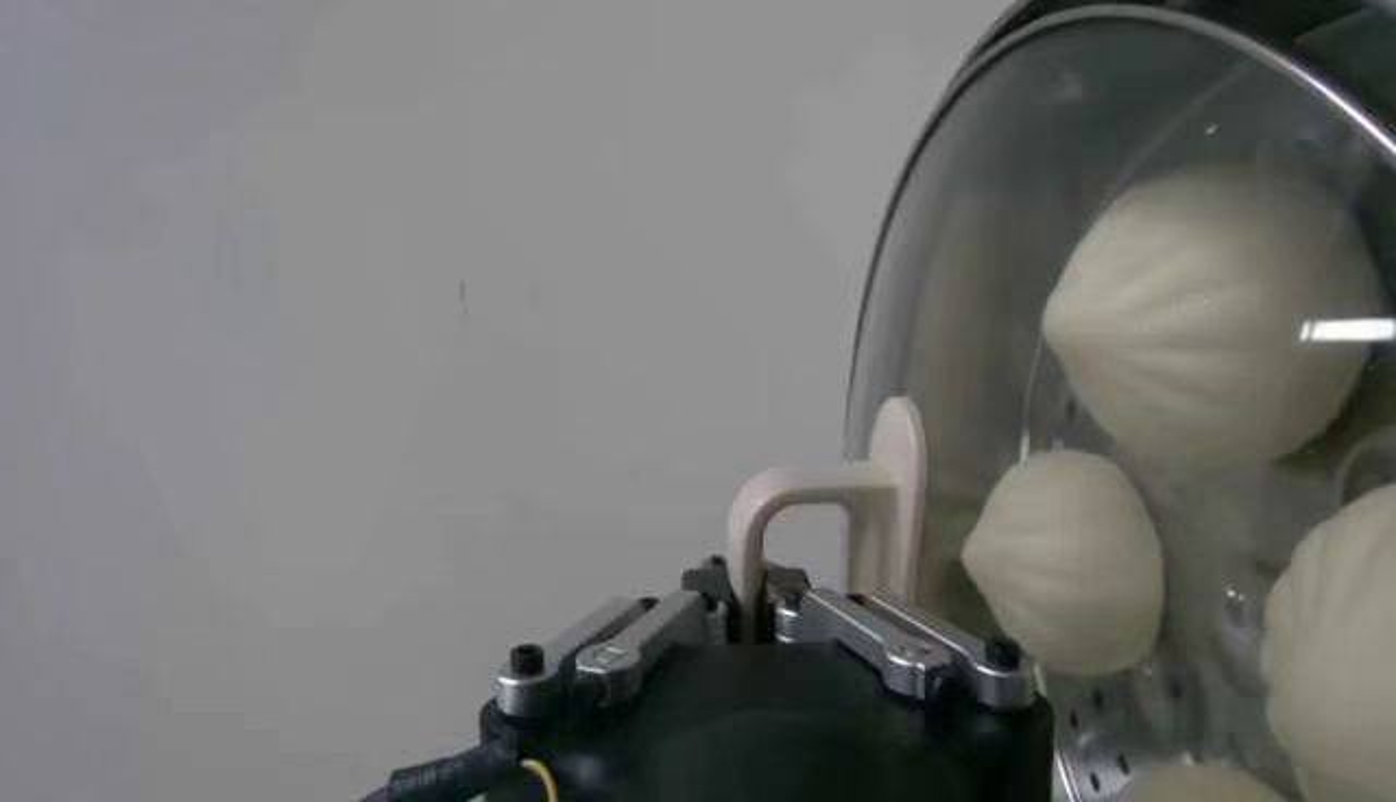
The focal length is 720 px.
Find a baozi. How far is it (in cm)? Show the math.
Position in the image: (1063, 559)
Endpoints: (1014, 468), (1130, 663)
Size in the image = sqrt((1130 - 1014)^2 + (663 - 468)^2) = 227 px
Real size ≈ 7.6 cm
Depth = focal length * real size / size in the image = 720 * 7.6 / 227 = 24.1 cm
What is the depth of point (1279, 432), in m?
0.182
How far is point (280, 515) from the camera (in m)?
0.528
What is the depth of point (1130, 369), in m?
0.186
